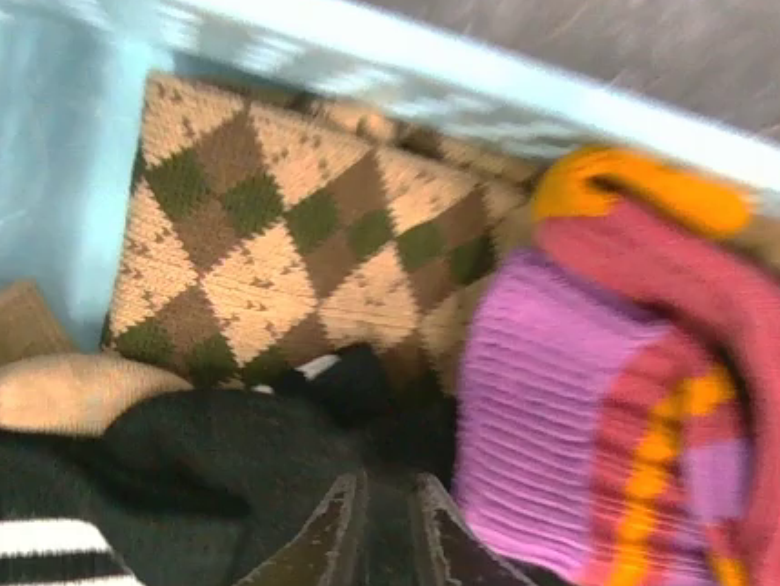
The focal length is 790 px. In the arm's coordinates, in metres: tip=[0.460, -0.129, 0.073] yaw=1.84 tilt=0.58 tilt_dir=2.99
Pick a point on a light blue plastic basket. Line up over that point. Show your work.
Light blue plastic basket: pixel (28, 42)
Where the gripper would land: (353, 428)
Gap right in the picture: about -0.061 m
Gap up in the picture: about 0.080 m
Picture right, in the arm's axes = (cos(yaw), sin(yaw)) = (cos(1.84), sin(1.84)) = (-0.266, 0.964)
Picture up, in the arm's axes = (-sin(yaw), cos(yaw)) = (-0.964, -0.266)
Move = gap right * picture right + gap up * picture up = -0.061 * (-0.266, 0.964) + 0.080 * (-0.964, -0.266) = (-0.061, -0.080) m
Target = tip + move = (0.460, -0.129) + (-0.061, -0.080) = (0.399, -0.209) m
Distance to move = sqrt((-0.061)^2 + (-0.080)^2) = 0.101 m
Lined up before moving (within 0.02 m)? 0.101 >= 0.02, so no
